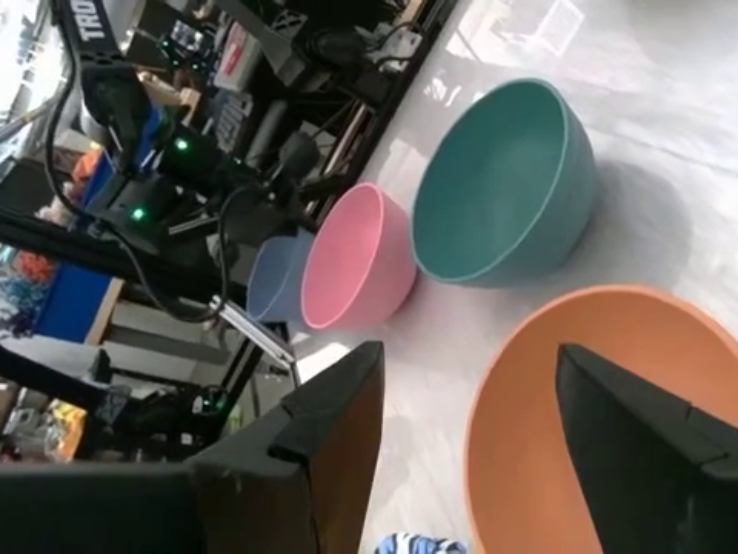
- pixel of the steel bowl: Not in this picture.
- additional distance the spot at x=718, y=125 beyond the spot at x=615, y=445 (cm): 19.9
